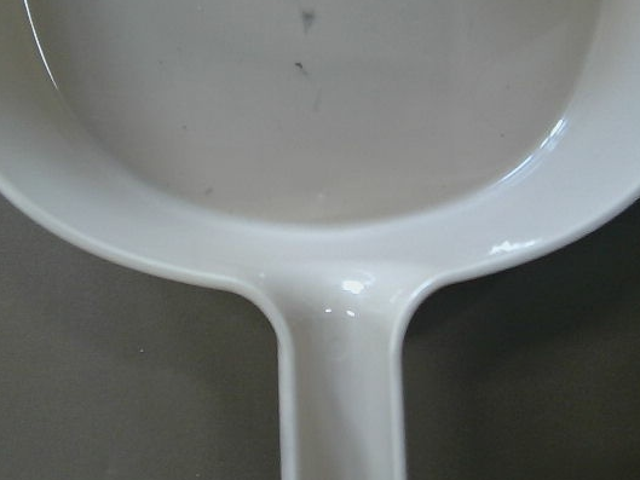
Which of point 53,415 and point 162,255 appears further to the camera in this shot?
point 53,415

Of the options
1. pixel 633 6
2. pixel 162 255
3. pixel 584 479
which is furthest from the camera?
pixel 584 479

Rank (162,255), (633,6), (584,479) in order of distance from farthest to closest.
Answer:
(584,479), (633,6), (162,255)

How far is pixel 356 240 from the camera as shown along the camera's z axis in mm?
178

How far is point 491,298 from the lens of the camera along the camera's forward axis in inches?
7.96

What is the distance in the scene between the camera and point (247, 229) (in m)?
0.184

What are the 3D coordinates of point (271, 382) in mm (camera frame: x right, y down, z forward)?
(-17, 51, 199)

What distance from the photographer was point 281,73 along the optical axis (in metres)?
0.189

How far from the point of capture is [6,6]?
0.180 m

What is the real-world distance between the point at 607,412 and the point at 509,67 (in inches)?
5.02

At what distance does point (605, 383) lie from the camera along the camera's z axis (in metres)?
0.205

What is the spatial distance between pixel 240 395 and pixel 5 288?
9.0 centimetres

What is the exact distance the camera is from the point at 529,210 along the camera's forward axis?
0.560ft

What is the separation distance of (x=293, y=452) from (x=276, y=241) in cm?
6.8

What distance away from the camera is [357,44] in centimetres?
18.9

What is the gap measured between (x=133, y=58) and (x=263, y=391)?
0.123 m

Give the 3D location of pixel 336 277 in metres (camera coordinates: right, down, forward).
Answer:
(0.004, 0.010, 0.148)

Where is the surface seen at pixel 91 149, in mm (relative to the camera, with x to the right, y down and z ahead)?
(-76, -30, 185)

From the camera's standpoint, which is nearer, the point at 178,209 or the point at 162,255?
the point at 162,255

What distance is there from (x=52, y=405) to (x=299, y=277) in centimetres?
11.1

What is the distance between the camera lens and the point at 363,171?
19.1 cm

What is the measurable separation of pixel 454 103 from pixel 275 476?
144mm
